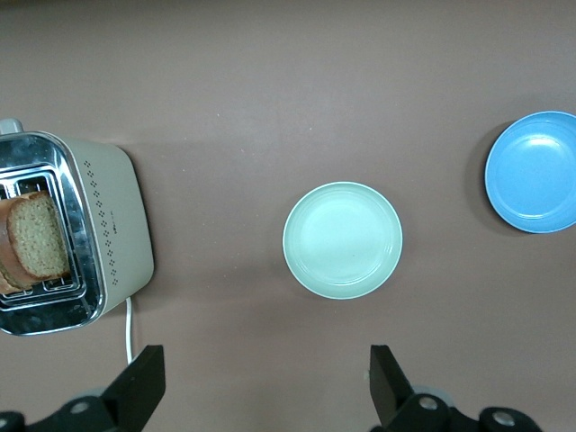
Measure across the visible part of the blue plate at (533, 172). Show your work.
Actual size ≈ 19.1 cm
Edges: (530, 115), (530, 232)
Size in pixels = 232 - 115 = 117 px
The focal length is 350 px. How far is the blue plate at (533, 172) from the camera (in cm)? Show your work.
Depth = focal length * actual size / size in pixels = 350 * 19.1 / 117 = 57.1 cm
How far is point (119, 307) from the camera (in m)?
0.620
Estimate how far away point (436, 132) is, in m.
0.581
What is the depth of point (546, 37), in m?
0.562
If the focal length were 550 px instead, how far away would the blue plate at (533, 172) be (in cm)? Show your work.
Depth = focal length * actual size / size in pixels = 550 * 19.1 / 117 = 89.8 cm
